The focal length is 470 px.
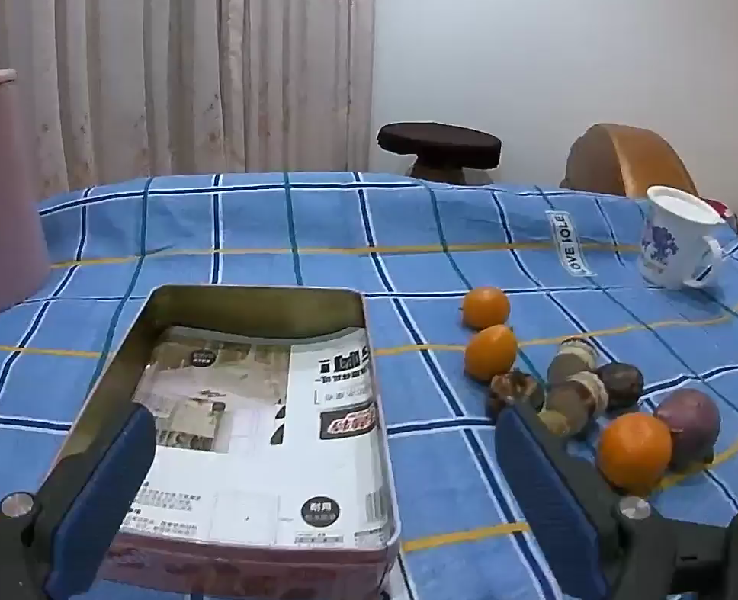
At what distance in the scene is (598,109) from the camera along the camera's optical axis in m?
2.27

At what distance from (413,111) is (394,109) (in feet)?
0.38

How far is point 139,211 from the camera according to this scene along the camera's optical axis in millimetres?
449

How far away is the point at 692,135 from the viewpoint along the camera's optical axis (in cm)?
210.8

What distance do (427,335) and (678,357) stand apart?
23.3 centimetres

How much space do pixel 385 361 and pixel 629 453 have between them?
17.7 centimetres

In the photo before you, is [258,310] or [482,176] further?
[482,176]

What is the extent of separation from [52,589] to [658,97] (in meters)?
2.91

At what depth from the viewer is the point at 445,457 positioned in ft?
0.83

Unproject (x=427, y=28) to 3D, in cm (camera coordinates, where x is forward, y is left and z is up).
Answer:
(236.2, -36.9, 154.8)

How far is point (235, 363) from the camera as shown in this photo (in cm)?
31.0

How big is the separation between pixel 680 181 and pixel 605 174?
0.993 feet

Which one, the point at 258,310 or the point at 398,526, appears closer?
the point at 398,526

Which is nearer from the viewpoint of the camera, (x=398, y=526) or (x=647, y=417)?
(x=398, y=526)

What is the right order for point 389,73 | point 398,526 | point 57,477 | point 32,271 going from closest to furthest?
point 57,477 < point 398,526 < point 32,271 < point 389,73

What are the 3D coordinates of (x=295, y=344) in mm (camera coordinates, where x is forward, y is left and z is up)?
(335, 53, -33)

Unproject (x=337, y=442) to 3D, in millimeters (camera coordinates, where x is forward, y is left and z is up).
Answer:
(257, 17, -81)

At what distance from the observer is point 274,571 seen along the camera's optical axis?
0.15 meters

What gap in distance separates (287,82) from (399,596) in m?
2.00

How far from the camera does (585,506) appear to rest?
0.08 metres

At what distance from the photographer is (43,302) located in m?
0.35

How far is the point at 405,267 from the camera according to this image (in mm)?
455

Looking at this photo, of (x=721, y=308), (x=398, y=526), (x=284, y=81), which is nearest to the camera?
(x=398, y=526)
